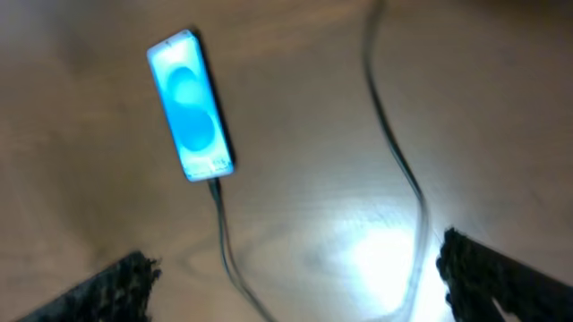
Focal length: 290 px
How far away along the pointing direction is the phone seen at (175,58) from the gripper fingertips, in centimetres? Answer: about 26.4 centimetres
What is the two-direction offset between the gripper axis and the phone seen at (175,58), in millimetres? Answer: left 121 millimetres, then up 40 millimetres
